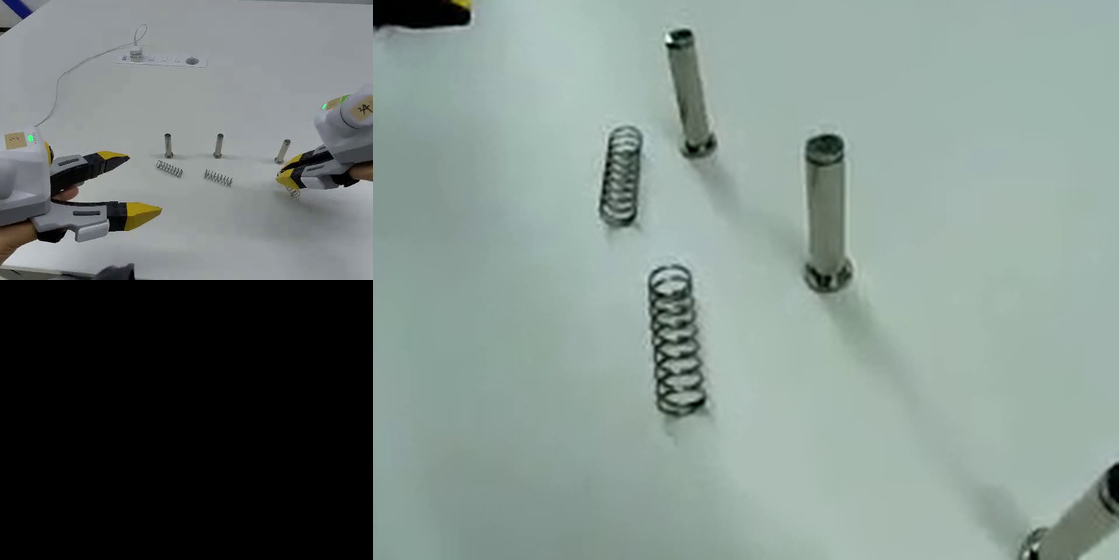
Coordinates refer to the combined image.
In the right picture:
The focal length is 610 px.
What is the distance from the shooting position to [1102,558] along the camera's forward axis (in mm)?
135

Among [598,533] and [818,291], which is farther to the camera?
[818,291]

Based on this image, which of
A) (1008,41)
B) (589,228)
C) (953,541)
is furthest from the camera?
(1008,41)

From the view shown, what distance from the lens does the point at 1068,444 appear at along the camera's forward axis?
160 mm

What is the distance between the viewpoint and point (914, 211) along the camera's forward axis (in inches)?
9.07

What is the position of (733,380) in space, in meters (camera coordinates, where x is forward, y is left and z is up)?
(0.191, 0.004, -0.032)

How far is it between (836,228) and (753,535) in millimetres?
97

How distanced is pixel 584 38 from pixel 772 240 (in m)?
0.237

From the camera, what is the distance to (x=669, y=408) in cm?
18.5

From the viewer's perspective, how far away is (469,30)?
1.412ft

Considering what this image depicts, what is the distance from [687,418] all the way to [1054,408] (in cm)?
11.6

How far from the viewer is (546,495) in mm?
173

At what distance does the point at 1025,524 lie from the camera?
0.147 meters

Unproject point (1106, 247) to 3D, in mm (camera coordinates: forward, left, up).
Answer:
(207, -140, 14)

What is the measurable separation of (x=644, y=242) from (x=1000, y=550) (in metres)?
0.169

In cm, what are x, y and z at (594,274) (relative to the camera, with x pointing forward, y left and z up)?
(23.0, 5.9, 0.3)

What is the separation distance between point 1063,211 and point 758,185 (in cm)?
12.7

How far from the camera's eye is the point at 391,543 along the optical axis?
0.545 feet

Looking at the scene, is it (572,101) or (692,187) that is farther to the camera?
(572,101)

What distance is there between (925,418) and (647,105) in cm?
21.4

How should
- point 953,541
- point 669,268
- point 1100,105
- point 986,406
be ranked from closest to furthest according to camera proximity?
point 953,541, point 986,406, point 669,268, point 1100,105

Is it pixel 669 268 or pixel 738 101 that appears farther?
pixel 738 101

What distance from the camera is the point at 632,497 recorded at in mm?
170
